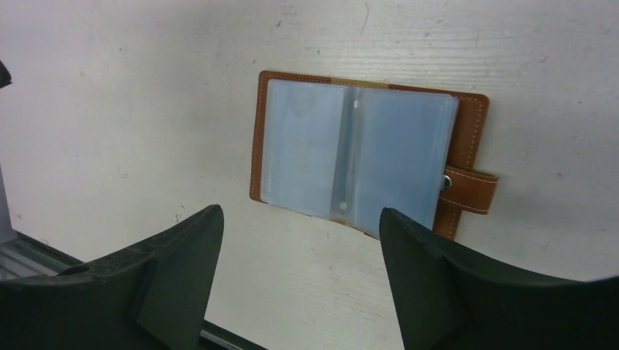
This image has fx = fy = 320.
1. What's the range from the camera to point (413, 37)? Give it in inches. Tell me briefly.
The range from the camera to point (413, 37) is 7.7in.
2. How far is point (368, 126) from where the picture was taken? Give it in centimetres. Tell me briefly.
From the lens, point (368, 126) is about 20.6cm away.
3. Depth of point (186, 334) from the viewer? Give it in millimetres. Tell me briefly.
Point (186, 334) is at a depth of 103mm.
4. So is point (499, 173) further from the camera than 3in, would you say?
yes
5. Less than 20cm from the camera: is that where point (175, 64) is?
no
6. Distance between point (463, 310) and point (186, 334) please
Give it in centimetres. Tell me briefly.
The distance from point (463, 310) to point (186, 334) is 8.4cm.
